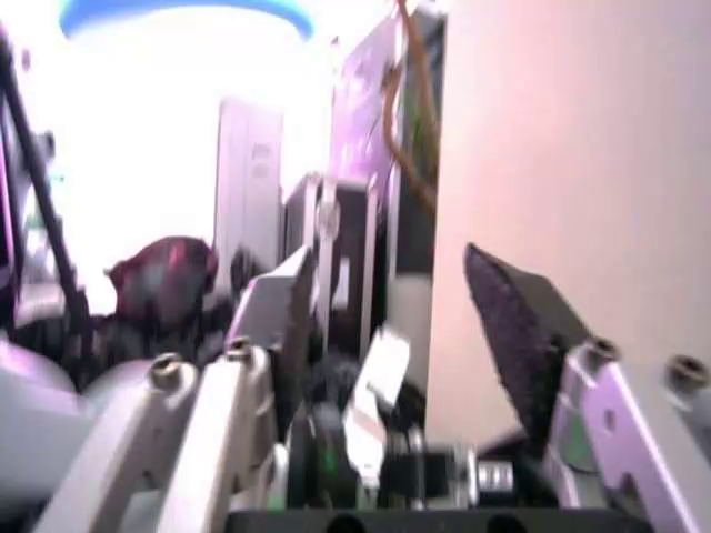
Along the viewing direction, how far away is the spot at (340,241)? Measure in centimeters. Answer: 123
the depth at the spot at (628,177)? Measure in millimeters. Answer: 438
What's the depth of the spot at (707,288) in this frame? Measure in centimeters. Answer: 37
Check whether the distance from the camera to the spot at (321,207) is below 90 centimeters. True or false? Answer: False
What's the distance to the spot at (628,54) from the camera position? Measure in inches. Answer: 17
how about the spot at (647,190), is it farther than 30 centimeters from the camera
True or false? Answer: True
